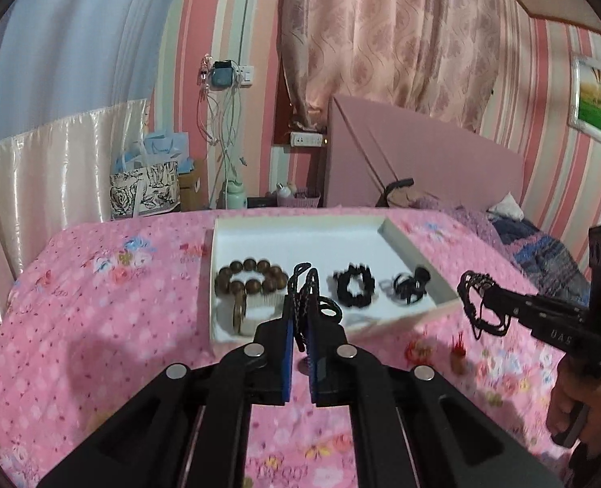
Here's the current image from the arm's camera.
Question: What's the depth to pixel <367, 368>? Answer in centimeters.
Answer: Somewhere near 6.6 centimeters.

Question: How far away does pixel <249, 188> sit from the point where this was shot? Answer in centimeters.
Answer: 112.6 centimeters from the camera.

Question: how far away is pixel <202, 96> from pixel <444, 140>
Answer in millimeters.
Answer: Estimated: 1258 millimeters.

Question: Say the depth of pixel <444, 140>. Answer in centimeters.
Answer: 116.1 centimeters from the camera.

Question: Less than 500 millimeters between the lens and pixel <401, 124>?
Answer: no

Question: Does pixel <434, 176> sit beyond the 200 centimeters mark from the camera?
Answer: no

